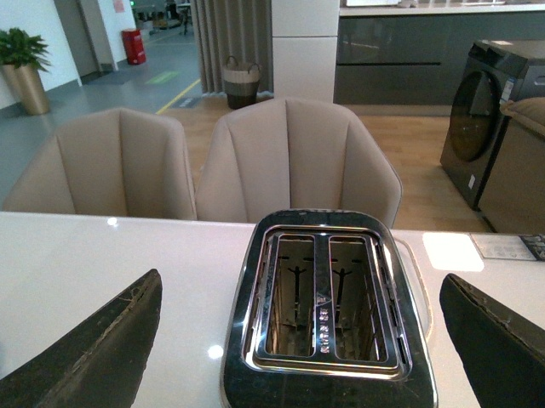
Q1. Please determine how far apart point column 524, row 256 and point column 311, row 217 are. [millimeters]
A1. around 477 mm

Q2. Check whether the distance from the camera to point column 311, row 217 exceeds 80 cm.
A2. no

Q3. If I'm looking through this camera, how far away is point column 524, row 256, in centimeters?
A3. around 61.0 cm

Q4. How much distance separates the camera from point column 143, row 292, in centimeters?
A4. around 8.7 cm

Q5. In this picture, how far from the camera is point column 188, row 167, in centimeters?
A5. around 79.0 cm

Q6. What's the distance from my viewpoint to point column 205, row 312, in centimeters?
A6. around 52.6 cm

